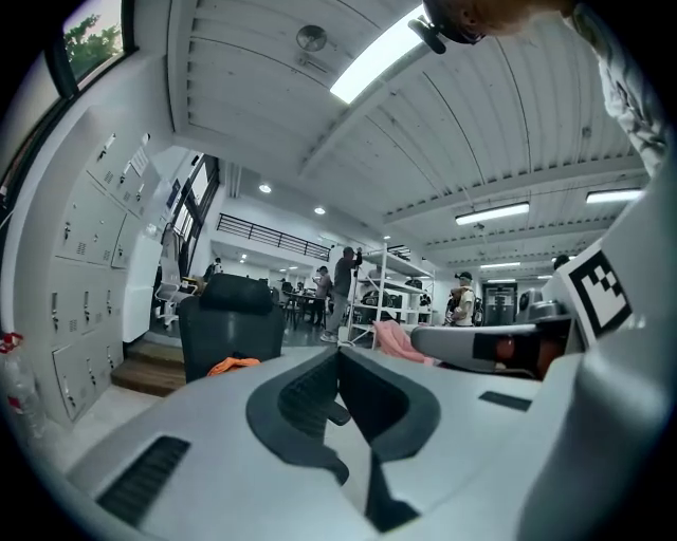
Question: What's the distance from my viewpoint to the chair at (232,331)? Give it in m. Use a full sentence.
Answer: In camera coordinates, the chair at (232,331) has a depth of 0.65 m.

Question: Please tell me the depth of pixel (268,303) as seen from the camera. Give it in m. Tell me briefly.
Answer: Pixel (268,303) is at a depth of 0.76 m.

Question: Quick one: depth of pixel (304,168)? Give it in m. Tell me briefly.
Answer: Judging by eye, pixel (304,168) is 1.98 m from the camera.

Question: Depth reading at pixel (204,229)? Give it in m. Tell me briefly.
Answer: The camera's distance to pixel (204,229) comes out to 4.52 m.

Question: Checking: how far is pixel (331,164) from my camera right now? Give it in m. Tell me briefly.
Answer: Pixel (331,164) is at a depth of 2.03 m.

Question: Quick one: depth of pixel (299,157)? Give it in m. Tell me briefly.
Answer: Judging by eye, pixel (299,157) is 1.95 m from the camera.

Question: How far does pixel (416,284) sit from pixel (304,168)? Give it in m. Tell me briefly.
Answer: The distance of pixel (304,168) from pixel (416,284) is about 3.07 m.

